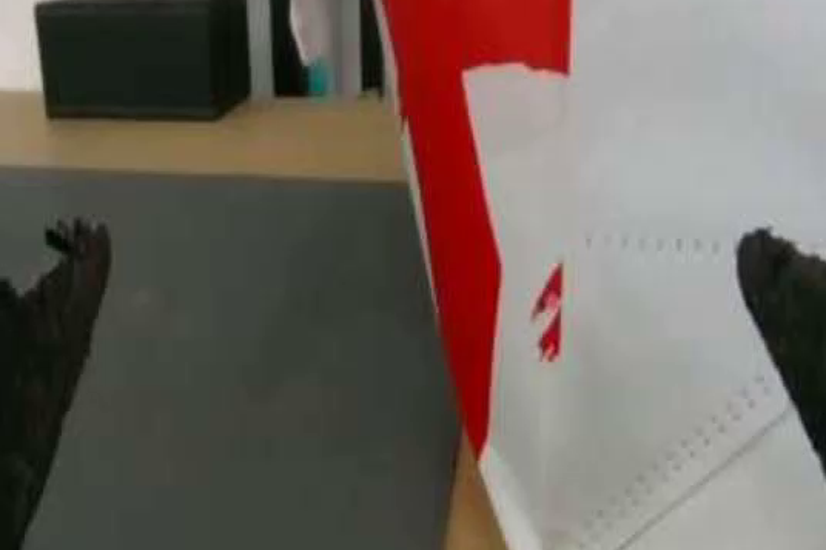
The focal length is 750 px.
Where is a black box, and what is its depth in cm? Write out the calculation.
Pixel: (144, 53)
Edges: (40, 53), (247, 53)
Span in the image = 247 − 40 = 207 px
Physical span ≈ 22.2 cm
Distance = focal length × physical span ÷ span in the image = 750 × 22.2 ÷ 207 = 80.4 cm
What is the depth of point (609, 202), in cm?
22.9
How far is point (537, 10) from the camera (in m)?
0.224
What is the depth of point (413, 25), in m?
0.243
